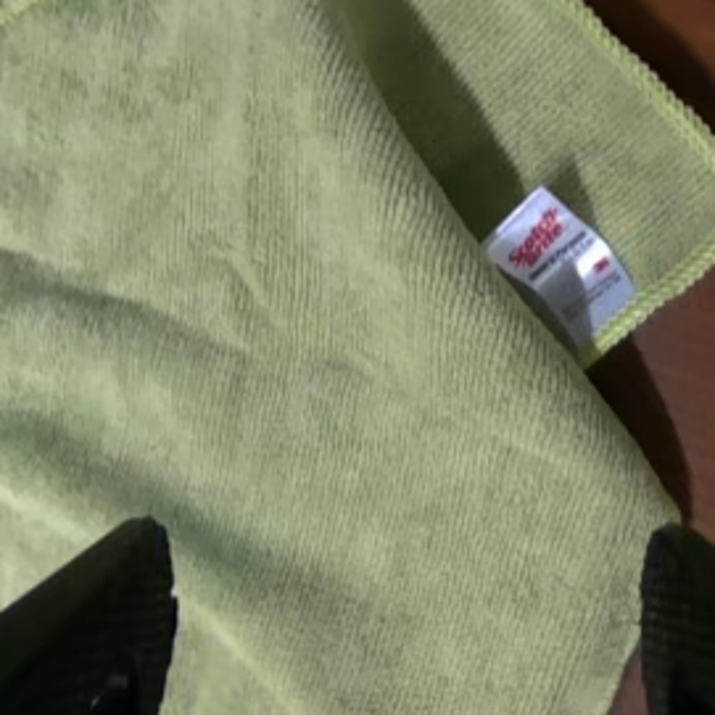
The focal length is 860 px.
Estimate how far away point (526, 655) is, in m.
0.236
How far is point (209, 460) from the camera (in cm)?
25.3
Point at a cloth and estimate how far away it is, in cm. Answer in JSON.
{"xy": [178, 88], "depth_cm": 22.1}
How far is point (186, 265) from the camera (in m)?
0.235
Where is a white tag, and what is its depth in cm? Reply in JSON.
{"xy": [547, 249], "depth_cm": 21.0}
